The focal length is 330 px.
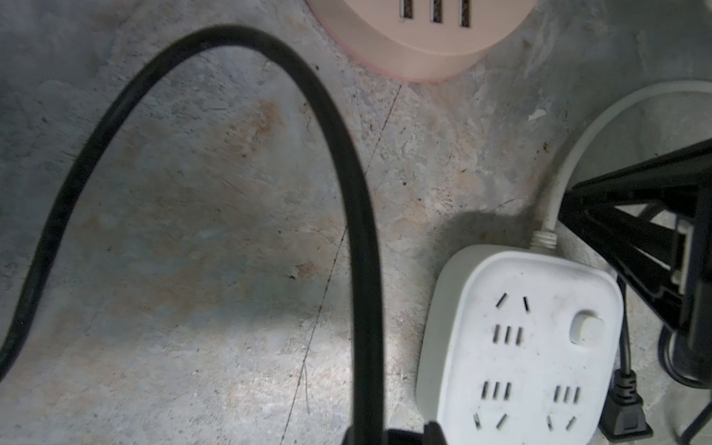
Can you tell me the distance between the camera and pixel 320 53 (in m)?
0.151

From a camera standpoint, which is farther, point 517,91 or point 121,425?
point 517,91

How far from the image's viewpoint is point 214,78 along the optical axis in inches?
5.71

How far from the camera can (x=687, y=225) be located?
11.1 centimetres

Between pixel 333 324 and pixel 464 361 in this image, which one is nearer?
pixel 464 361

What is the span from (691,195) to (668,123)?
4.33 inches

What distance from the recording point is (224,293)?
0.149 m

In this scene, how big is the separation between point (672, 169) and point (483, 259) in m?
0.080

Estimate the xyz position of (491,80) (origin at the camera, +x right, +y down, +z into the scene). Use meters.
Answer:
(0.069, -0.067, 0.165)

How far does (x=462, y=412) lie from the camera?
5.41 inches

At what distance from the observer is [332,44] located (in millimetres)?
152

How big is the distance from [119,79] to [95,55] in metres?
0.010

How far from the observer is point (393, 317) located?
0.532ft

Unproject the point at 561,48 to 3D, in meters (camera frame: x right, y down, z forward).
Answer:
(0.110, -0.086, 0.171)

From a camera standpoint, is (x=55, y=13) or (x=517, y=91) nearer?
(x=55, y=13)

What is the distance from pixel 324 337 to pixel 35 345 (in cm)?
11.0

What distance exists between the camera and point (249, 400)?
152 millimetres
